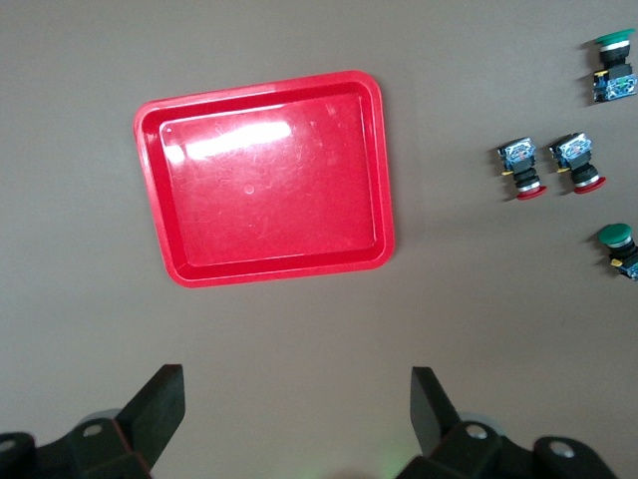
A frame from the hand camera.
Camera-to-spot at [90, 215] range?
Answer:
58.1 centimeters
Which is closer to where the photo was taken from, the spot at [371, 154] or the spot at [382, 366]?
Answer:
The spot at [371, 154]
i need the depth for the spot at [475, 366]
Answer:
61.3 centimeters
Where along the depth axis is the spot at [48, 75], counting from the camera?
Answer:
53.3 centimeters
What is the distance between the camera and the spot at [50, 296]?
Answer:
61.8 centimeters
